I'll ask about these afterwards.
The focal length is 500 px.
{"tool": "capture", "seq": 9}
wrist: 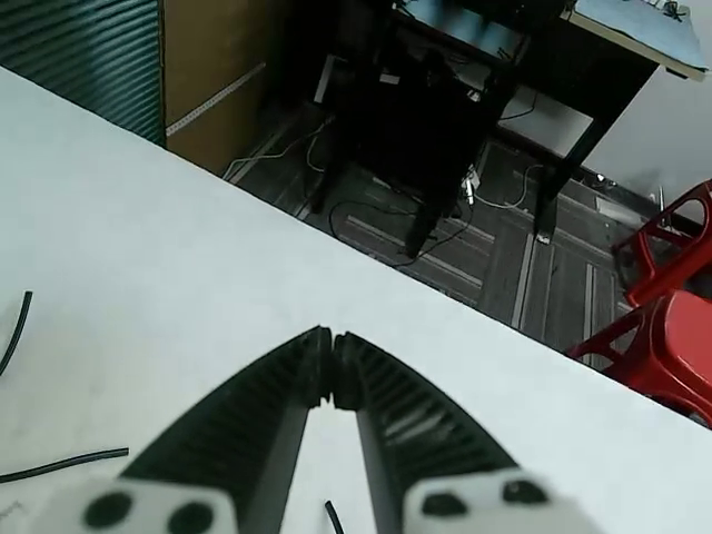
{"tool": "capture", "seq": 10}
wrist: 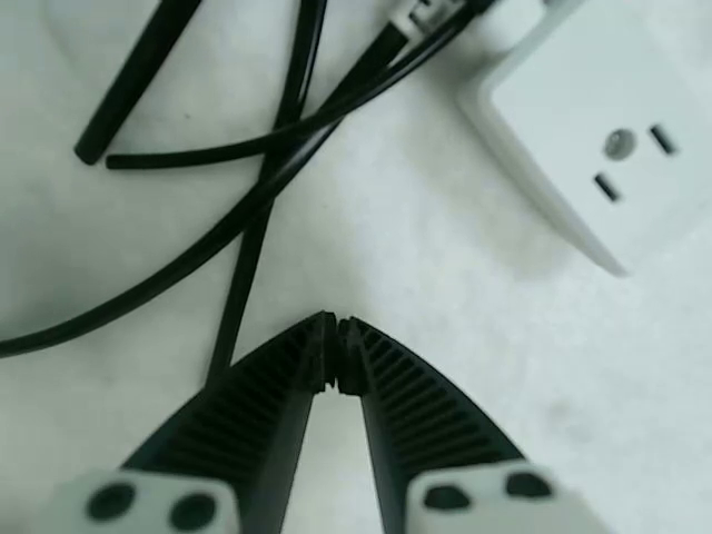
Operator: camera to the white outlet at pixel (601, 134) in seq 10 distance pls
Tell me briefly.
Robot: Depth: 0.095 m.
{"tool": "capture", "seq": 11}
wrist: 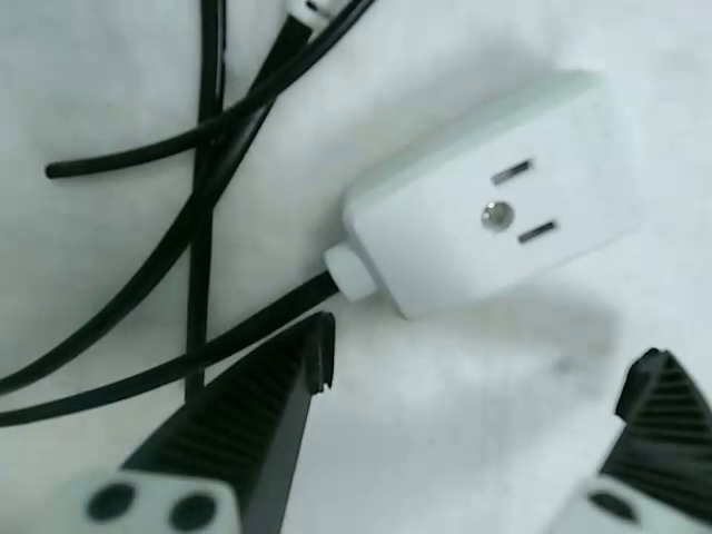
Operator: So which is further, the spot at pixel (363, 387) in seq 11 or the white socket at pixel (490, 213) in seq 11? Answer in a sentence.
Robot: The spot at pixel (363, 387) in seq 11 sits farther back.
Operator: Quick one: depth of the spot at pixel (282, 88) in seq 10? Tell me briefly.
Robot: Estimated at 0.114 m.
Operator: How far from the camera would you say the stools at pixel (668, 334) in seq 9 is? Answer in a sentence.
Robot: That's 1.082 m.
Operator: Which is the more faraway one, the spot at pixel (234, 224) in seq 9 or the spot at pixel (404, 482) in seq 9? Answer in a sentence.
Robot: The spot at pixel (234, 224) in seq 9, it's more distant.
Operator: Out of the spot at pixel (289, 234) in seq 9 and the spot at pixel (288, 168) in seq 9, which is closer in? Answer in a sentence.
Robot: It's the spot at pixel (289, 234) in seq 9.
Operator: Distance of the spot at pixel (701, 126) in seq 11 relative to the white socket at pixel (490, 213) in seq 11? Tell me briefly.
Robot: Somewhere around 0.055 m.
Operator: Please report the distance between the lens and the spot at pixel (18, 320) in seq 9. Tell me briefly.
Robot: Looks like 0.384 m.
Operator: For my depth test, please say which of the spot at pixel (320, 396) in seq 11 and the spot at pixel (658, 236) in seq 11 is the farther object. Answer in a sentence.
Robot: I think the spot at pixel (320, 396) in seq 11.
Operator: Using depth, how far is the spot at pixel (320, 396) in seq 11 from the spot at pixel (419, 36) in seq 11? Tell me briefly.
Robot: Approximately 0.092 m.
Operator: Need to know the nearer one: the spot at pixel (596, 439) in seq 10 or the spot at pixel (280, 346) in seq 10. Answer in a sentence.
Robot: That would be the spot at pixel (280, 346) in seq 10.
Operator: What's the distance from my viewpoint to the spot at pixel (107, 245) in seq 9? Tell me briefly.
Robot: Around 0.455 m.
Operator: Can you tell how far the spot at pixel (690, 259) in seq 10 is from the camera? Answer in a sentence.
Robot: That's 0.128 m.
